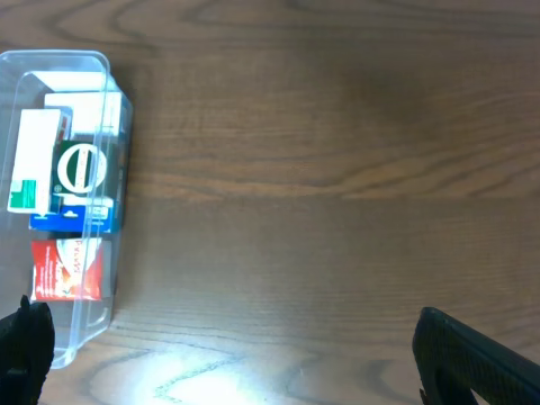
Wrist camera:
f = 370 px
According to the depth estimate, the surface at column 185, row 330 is 41.9cm from the camera.
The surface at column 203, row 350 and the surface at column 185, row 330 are 3.1cm apart.
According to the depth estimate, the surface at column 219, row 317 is 42.0cm from the camera.
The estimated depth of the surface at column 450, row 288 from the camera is 42.4cm.
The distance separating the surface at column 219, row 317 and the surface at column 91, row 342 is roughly 15.9cm.
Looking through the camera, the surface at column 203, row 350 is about 41.6cm away.
